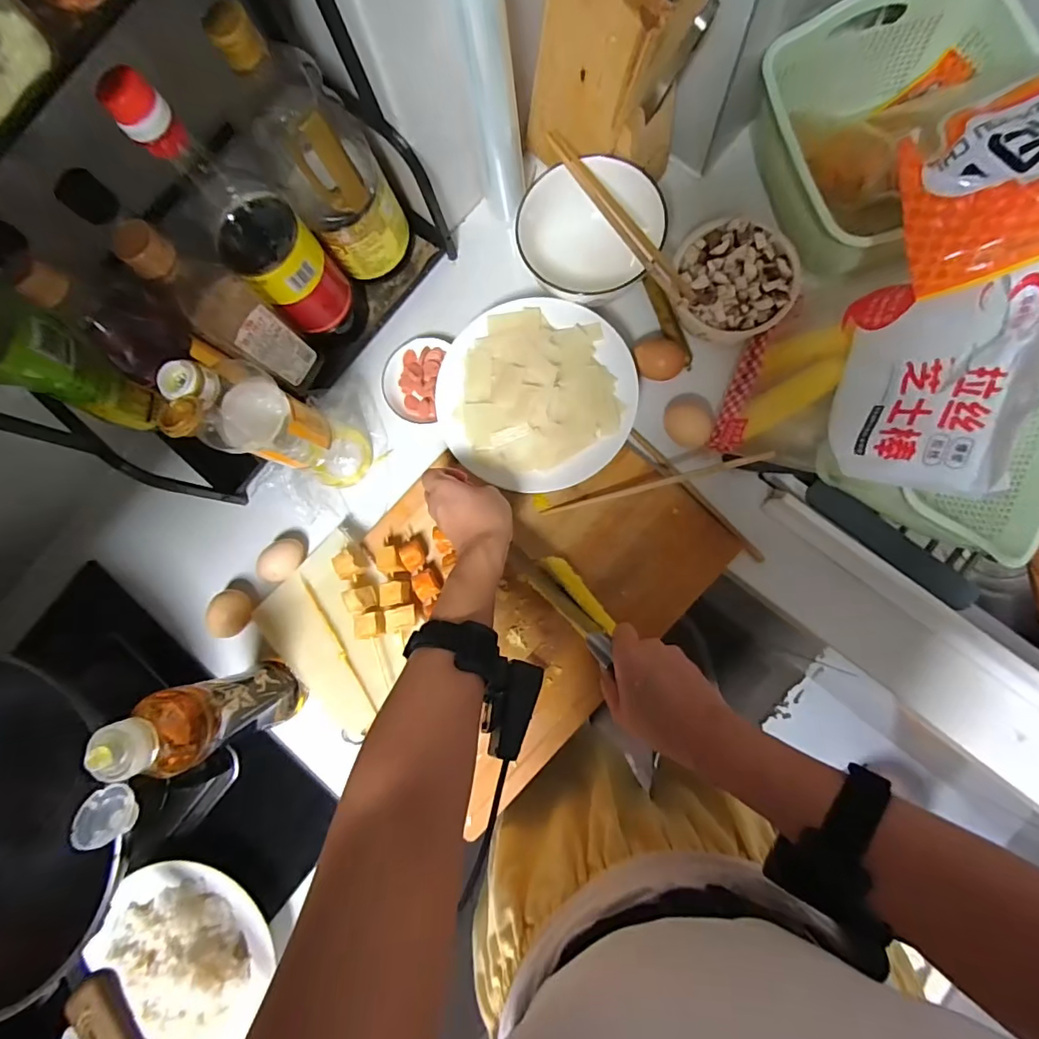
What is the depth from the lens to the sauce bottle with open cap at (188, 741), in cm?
45.1
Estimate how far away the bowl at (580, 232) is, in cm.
54.7
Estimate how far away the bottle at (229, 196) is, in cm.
44.1
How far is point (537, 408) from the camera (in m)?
0.51
